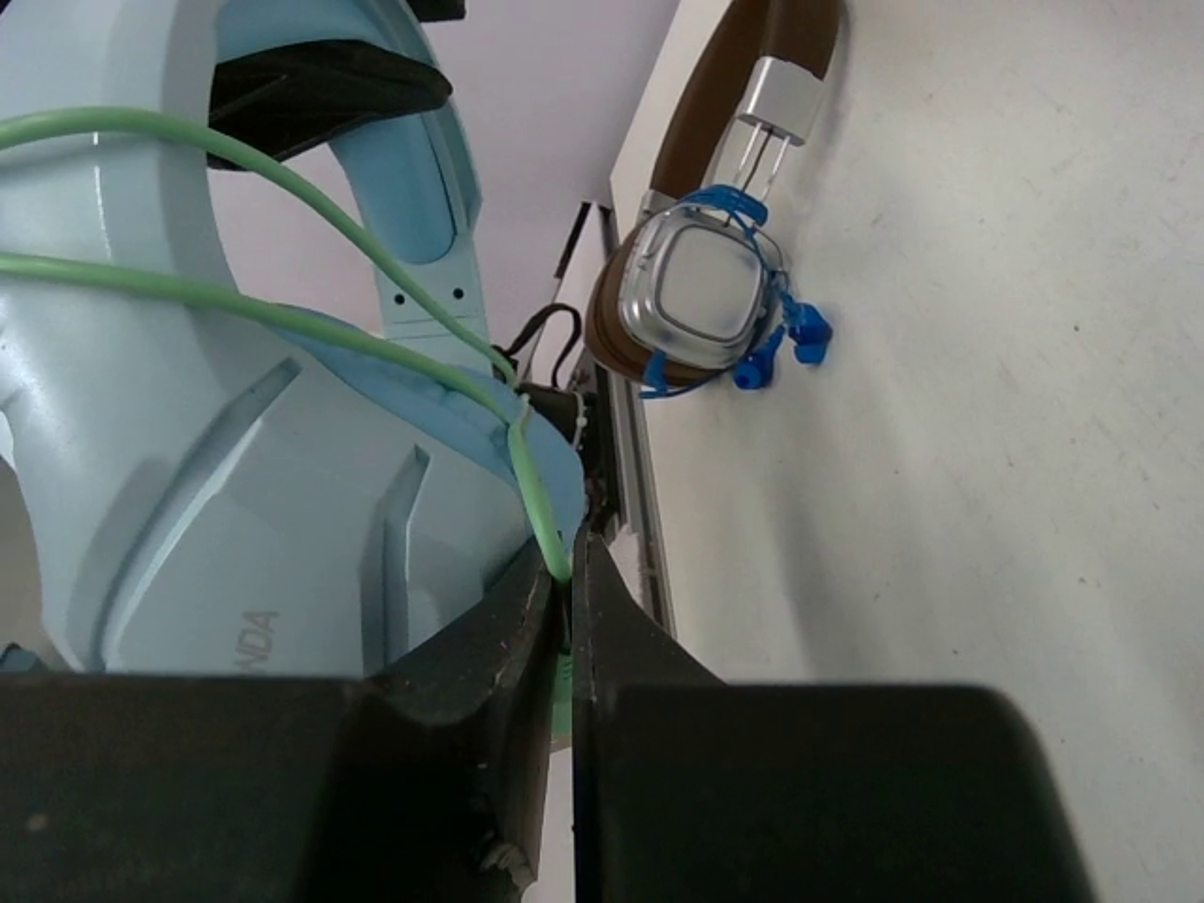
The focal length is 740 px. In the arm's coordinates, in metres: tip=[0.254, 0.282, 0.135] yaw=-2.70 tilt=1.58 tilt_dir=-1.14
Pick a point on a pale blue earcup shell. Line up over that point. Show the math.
Pale blue earcup shell: pixel (187, 471)
Spot straight below the gripper: (1022, 649)
Error right in the image: about 0.016 m (measured in the arm's xy plane; from this camera angle, the point appears left of the landing spot)
Error up in the image: about -0.014 m (measured in the arm's xy plane; from this camera angle, the point appears above the landing spot)
Image right, in the arm's axes = (cos(yaw), sin(yaw)) = (cos(-2.70), sin(-2.70)) = (-0.904, -0.427)
Image up, in the arm's axes = (-sin(yaw), cos(yaw)) = (0.427, -0.904)
Move = error right * image right + error up * image up = 0.016 * (-0.904, -0.427) + (-0.014) * (0.427, -0.904) = (-0.020, 0.006) m
Goal = tip + move = (0.254, 0.282) + (-0.020, 0.006) = (0.234, 0.288) m
Length of the move = sqrt((-0.020)^2 + 0.006^2) = 0.021 m
Already lined up (within 0.02 m)? 0.021 >= 0.02, so no
